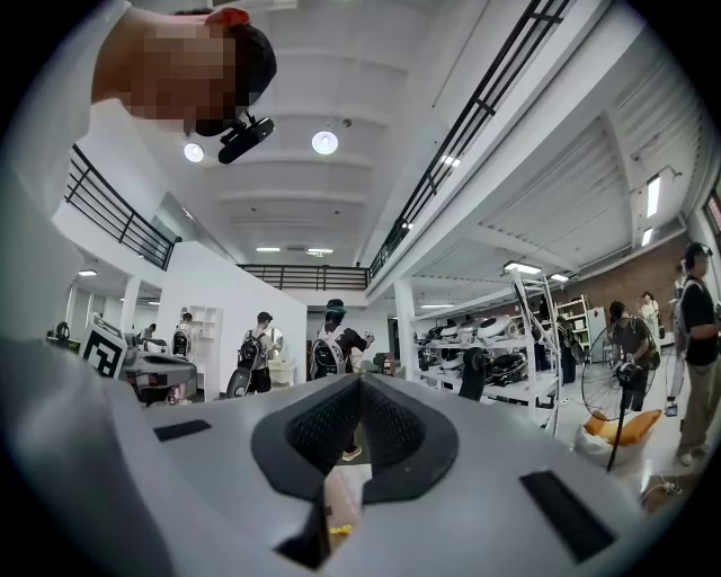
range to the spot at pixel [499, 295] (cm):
119.7
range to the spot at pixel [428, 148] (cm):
366.7
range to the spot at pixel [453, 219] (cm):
160.5
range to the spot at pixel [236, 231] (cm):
634.2
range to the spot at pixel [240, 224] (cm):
603.3
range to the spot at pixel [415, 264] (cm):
250.5
